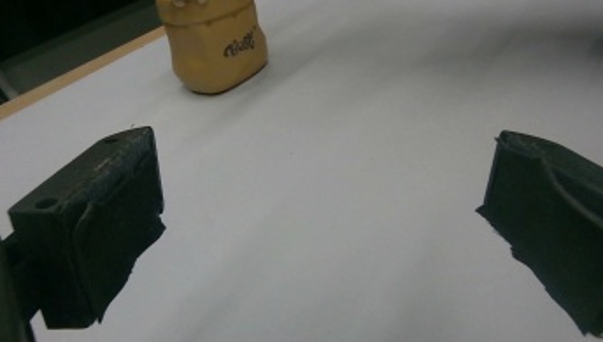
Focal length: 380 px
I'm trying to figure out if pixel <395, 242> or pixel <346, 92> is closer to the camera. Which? Pixel <395, 242>.
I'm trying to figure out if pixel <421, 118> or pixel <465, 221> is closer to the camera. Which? Pixel <465, 221>.
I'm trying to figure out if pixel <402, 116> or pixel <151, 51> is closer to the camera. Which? Pixel <402, 116>.
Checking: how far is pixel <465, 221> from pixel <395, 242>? 4cm.
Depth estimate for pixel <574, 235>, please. 7cm.
